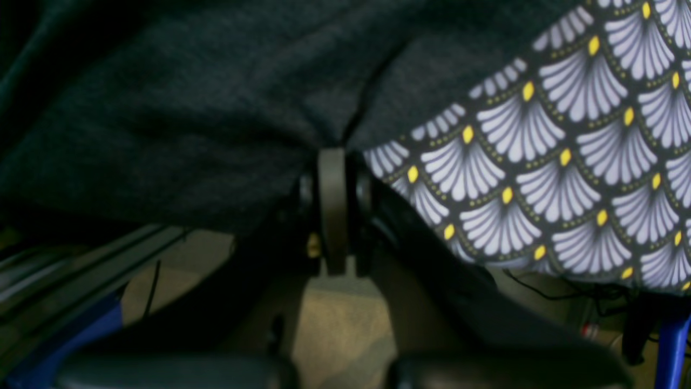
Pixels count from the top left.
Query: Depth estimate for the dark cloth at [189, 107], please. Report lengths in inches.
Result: About 4.0 in
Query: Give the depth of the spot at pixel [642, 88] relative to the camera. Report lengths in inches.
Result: About 4.3 in
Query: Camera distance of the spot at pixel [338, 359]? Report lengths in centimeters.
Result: About 104.4 cm
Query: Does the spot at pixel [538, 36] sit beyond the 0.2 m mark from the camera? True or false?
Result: False
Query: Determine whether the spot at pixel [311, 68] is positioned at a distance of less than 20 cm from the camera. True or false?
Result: True
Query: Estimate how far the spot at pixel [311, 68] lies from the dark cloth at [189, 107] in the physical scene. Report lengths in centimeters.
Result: About 4.4 cm
